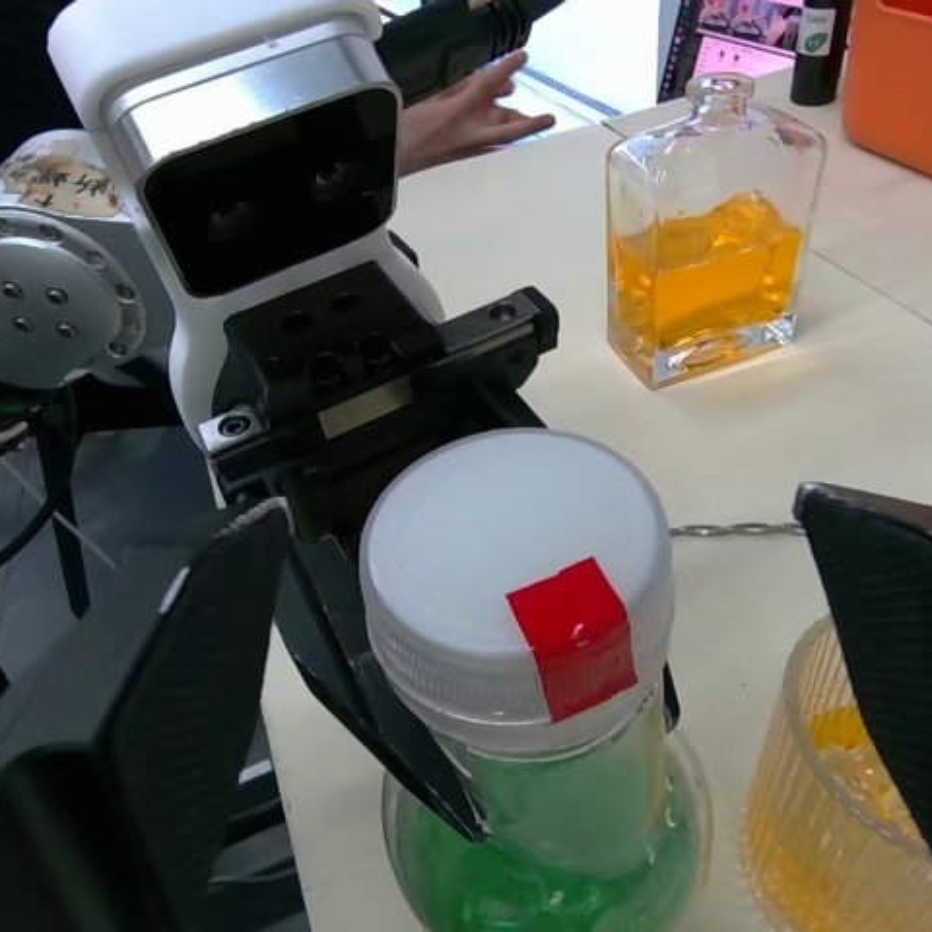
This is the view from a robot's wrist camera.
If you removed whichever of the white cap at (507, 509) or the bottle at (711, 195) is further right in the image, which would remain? the white cap
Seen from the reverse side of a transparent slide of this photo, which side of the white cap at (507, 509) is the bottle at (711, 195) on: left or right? left
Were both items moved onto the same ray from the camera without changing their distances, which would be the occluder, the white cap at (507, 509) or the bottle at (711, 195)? the white cap
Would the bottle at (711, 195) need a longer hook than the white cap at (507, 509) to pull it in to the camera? yes
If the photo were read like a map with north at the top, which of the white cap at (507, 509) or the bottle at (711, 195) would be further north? the bottle
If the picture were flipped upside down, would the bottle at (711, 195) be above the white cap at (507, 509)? no
